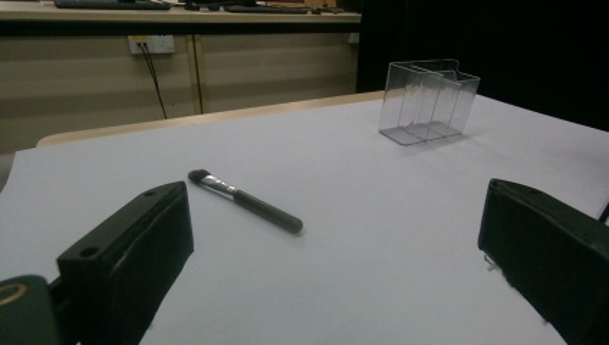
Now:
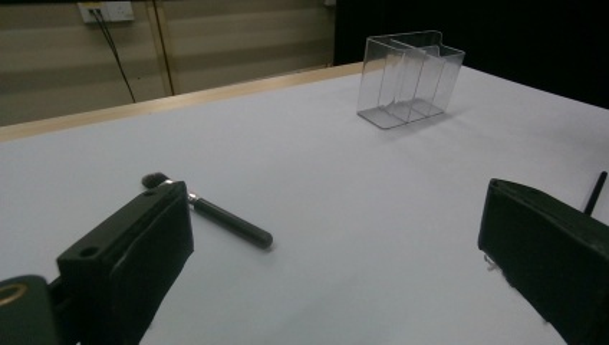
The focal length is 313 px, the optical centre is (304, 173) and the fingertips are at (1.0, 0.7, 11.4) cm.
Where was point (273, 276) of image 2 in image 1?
[302, 256]
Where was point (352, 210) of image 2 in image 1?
[374, 209]
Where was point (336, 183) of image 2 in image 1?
[360, 186]
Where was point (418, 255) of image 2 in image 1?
[432, 249]
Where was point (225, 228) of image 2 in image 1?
[260, 215]
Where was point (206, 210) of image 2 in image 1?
[244, 200]
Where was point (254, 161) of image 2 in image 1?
[285, 165]
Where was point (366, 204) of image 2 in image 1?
[387, 205]
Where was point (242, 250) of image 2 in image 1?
[274, 234]
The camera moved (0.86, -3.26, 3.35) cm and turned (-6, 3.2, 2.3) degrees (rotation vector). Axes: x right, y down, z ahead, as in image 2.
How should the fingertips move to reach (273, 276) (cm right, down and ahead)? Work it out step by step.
Same point in image 1: (302, 256)
Lens distortion: small
With the camera's turn undone = (302, 256) rotated by (6, -3.2, -2.3) degrees = (287, 222)
Parallax in y = 222 - 276 = -54 px
Pixels from centre = 222 - 173 = 49 px
Depth = (focal length × move down - pixels from centre × move ahead) / parallax = (313 × (-3.26) - 49 × 3.35) / (-54) = (-1020.38 - 164.15) / (-54) = -1184.53 / (-54) = 21.9 cm
Right of the camera = (x - centre x) × depth / focal length = (273 - 304) × 21.9 / 313 = -2.2 cm
Down from the camera = (y - centre y) × depth / focal length = (276 - 173) × 21.9 / 313 = 7.2 cm
Offset = (right, down, depth) - fingertips = (-2.2, 7.2, 21.9) - (1.0, 0.7, 11.4) = (-3.2, 6.5, 10.5) cm
Is that point where the fingertips would close? no
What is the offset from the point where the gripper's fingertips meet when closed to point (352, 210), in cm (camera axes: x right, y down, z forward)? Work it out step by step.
Same point in image 1: (374, 209)
Lens distortion: small
With the camera's turn undone = (374, 209) rotated by (6, -3.2, -2.3) degrees = (356, 173)
Parallax in y = 173 - 210 = -37 px
Pixels from centre = 173 - 173 = 0 px
Depth = (focal length × move down - pixels from centre × move ahead) / parallax = (313 × (-3.26) - 0 × 3.35) / (-37) = (-1020.38 - 0) / (-37) = -1020.38 / (-37) = 27.6 cm
Right of the camera = (x - centre x) × depth / focal length = (352 - 304) × 27.6 / 313 = 4.2 cm
Down from the camera = (y - centre y) × depth / focal length = (210 - 173) × 27.6 / 313 = 3.3 cm
Offset = (right, down, depth) - fingertips = (4.2, 3.3, 27.6) - (1.0, 0.7, 11.4) = (3.2, 2.6, 16.2) cm
Is that point where the fingertips would close? no
